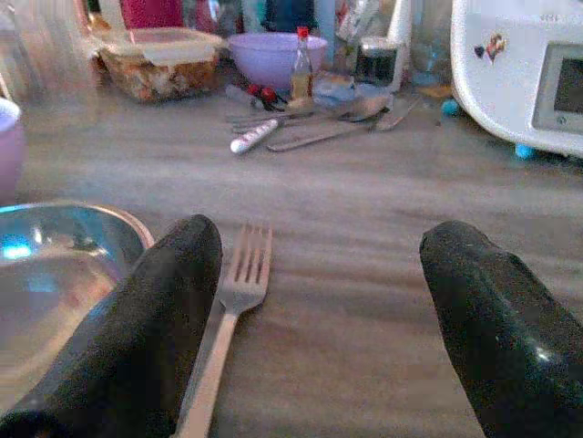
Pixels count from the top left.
Between the spot at pixel (76, 185) and the spot at pixel (555, 87), what's the distance?
(1) 41.4 cm
(2) 83.2 cm
1
How far is the spot at pixel (555, 87) from where the picture was taken?
(1) 10.6 cm
(2) 22.6 cm
(3) 15.5 cm
(4) 32.9 cm
4
If I'm looking through this camera, how far away is the spot at pixel (473, 265)?
(1) 27.1 cm
(2) 14.3 cm
(3) 7.5 cm
3
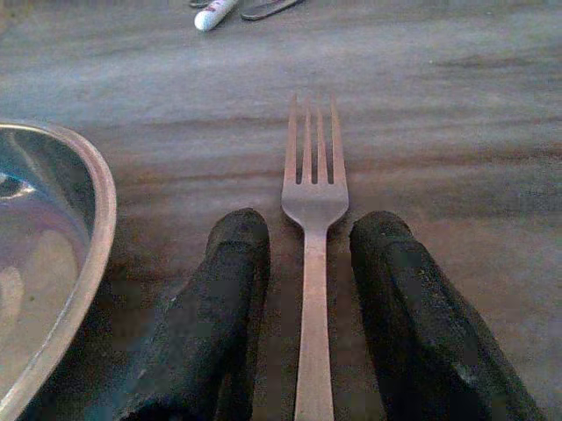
Between the spot at pixel (287, 134) and the spot at pixel (131, 31), what's the distance?
(1) 37.7 cm
(2) 8.4 cm
(3) 17.8 cm
(4) 80.1 cm
3
How far is the spot at pixel (107, 17) from where the picture was taken?
(1) 15.7 cm
(2) 48.9 cm
(3) 8.9 cm
(4) 27.7 cm
4
If I'm looking through this camera, how far away is the spot at pixel (544, 270)?
(1) 14.4 cm
(2) 9.9 cm
(3) 20.9 cm
2
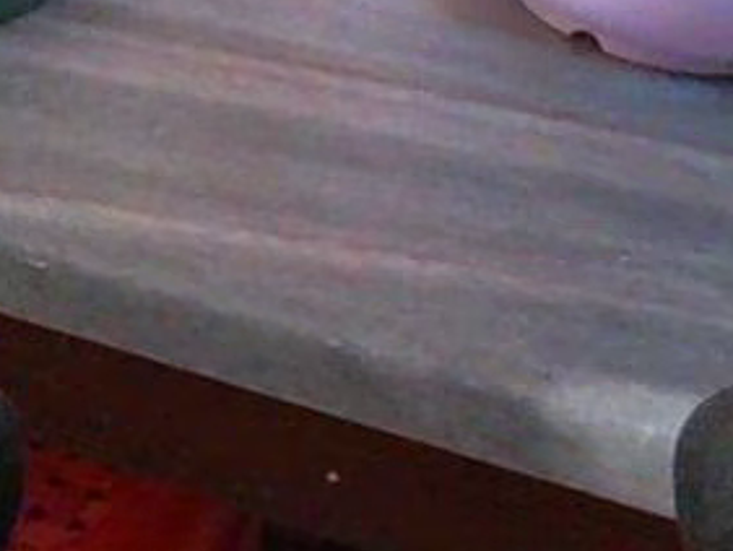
Between the spot at pixel (690, 313) and the spot at pixel (614, 258), what's the distance, in cm?
1.6 cm
How far is the spot at pixel (185, 307) from where the picture was taken?
(1) 8.2 cm
(2) 34.0 cm
(3) 4.0 cm
(4) 16.7 cm
4
If I'm looking through this camera, how far away is the spot at pixel (690, 313)?
(1) 68.2 cm
(2) 35.2 cm
(3) 18.2 cm
3
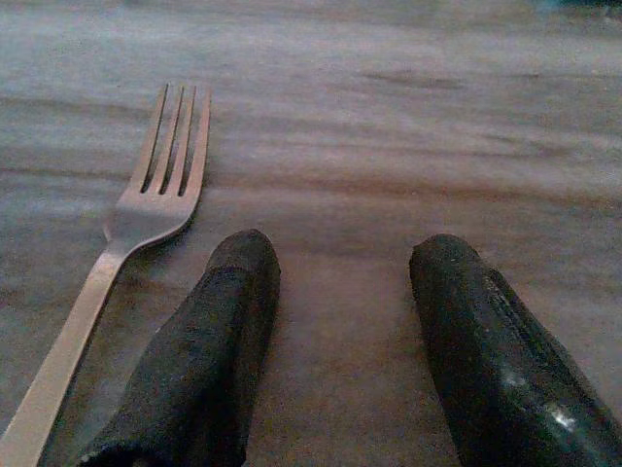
Between the spot at pixel (372, 22) and the spot at pixel (84, 414), what's the distance?
(1) 84.6 cm
(2) 166.2 cm
(3) 21.9 cm
(4) 43.0 cm
3
How far is the spot at pixel (523, 266) from where the picture was taken?
(1) 11.1 cm
(2) 38.4 cm
(3) 20.6 cm
(4) 71.5 cm
1
If I'm looking through this camera, how far away is the spot at pixel (372, 22)?
(1) 11.3 cm
(2) 3.1 cm
(3) 21.6 cm
(4) 5.9 cm
3
